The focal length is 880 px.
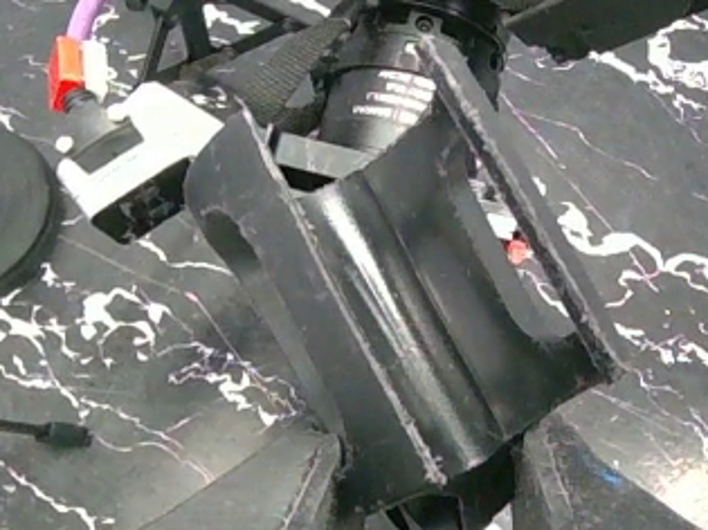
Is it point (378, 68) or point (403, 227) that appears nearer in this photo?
point (403, 227)

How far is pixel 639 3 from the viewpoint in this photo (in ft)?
0.821

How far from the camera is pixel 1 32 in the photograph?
53.8 centimetres

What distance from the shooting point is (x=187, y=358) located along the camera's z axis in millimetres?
456

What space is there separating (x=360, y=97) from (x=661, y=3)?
9.6 cm

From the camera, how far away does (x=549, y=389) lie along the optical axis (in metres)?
0.111

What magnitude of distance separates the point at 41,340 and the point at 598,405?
0.285m

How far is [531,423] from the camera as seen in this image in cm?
11.4

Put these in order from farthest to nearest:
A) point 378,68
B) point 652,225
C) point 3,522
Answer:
point 652,225
point 3,522
point 378,68

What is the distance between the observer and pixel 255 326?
0.462 meters

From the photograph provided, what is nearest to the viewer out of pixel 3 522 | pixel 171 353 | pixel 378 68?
pixel 378 68

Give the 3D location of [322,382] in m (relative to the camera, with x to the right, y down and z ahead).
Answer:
(-0.004, 0.016, 0.119)

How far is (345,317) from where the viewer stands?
0.113m

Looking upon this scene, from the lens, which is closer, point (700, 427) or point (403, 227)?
point (403, 227)

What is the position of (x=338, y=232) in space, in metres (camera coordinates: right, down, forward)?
(-0.002, -0.004, 0.119)

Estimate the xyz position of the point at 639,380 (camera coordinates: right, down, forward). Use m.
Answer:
(0.151, 0.061, 0.451)

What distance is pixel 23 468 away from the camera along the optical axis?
433 millimetres

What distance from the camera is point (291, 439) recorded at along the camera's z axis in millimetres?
112

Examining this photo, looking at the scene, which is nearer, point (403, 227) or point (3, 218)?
point (403, 227)

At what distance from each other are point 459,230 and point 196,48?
0.411 meters

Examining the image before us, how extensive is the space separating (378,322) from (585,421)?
353mm

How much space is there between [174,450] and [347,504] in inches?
14.26

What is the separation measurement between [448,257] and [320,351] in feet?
0.069
